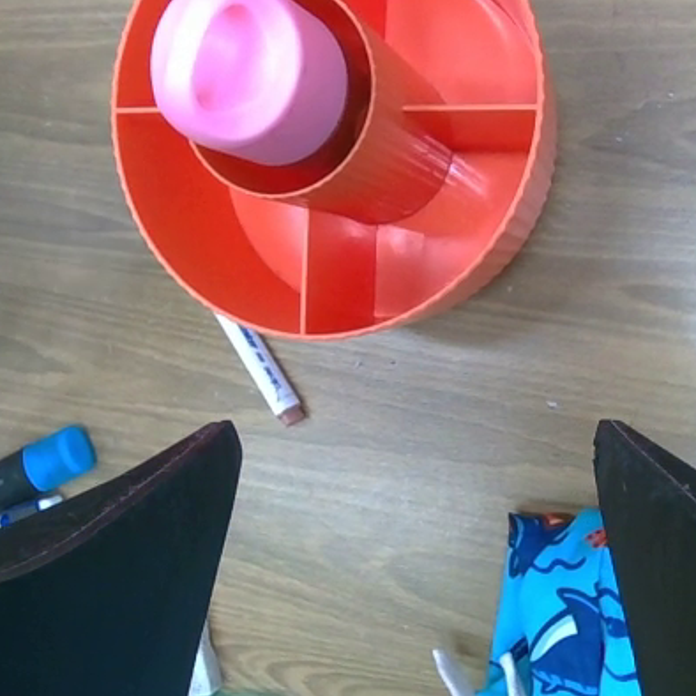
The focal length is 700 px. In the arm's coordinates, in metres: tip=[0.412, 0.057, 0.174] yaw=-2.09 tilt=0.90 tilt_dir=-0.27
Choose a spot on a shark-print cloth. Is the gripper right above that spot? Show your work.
Shark-print cloth: at (560, 624)
Spot straight below the gripper: (537, 386)
Offset right in the image ≈ 0.013 m
Offset up in the image ≈ -0.089 m
Image right, in the arm's axes = (cos(yaw), sin(yaw)) = (cos(-2.09), sin(-2.09)) = (-0.496, -0.868)
Image up, in the arm's axes = (-sin(yaw), cos(yaw)) = (0.868, -0.496)
Move = offset right · image right + offset up · image up = 0.013 · (-0.496, -0.868) + (-0.089) · (0.868, -0.496) = (-0.084, 0.033) m
Target = tip + move = (0.412, 0.057) + (-0.084, 0.033) = (0.328, 0.090) m
Length of the move = √((-0.084)² + 0.033²) = 0.090 m
Lined up (within 0.02 m)? 0.090 ≥ 0.02, so no
